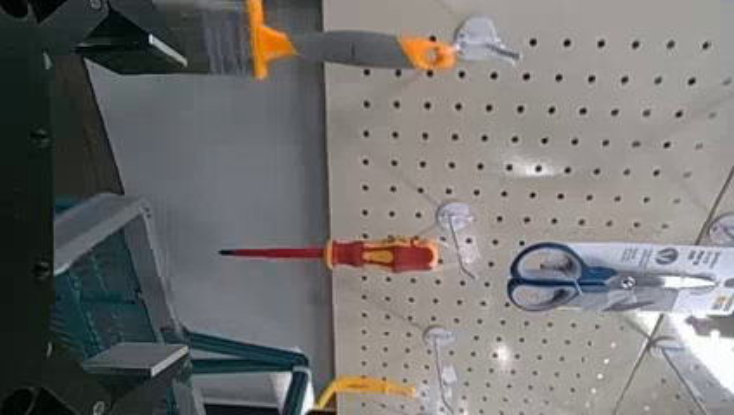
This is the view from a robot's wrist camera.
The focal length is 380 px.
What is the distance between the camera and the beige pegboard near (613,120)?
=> about 0.350 m
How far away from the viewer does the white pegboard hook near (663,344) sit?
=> about 0.467 m
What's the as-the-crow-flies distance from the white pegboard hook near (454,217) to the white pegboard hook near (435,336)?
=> about 0.174 m
